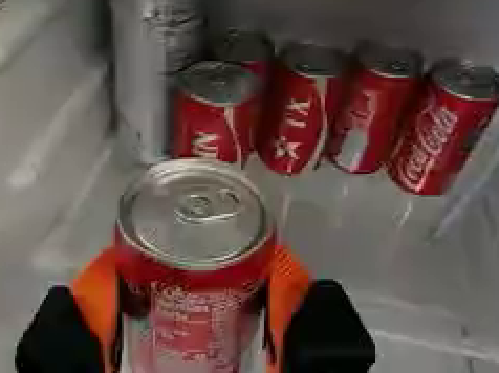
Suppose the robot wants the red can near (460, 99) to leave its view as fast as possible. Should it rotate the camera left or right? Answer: left
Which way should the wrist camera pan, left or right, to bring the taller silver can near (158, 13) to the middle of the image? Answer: left
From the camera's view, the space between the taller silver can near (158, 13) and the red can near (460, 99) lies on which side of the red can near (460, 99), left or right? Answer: left
